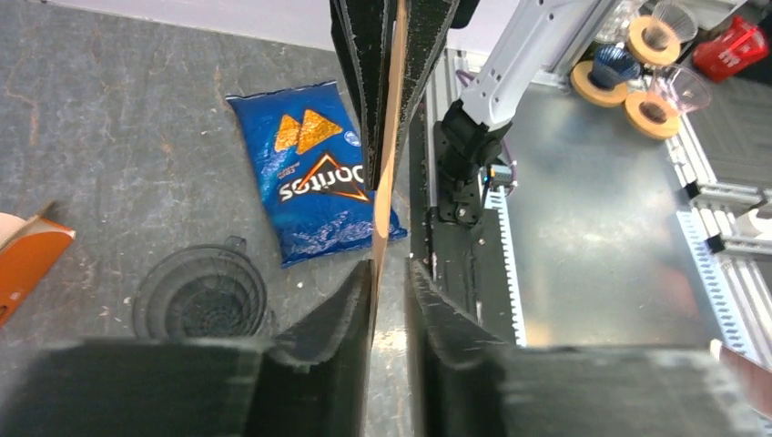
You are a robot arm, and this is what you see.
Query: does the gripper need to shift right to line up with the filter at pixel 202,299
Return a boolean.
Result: False
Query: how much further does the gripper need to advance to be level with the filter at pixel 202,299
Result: Still 10.5 cm.
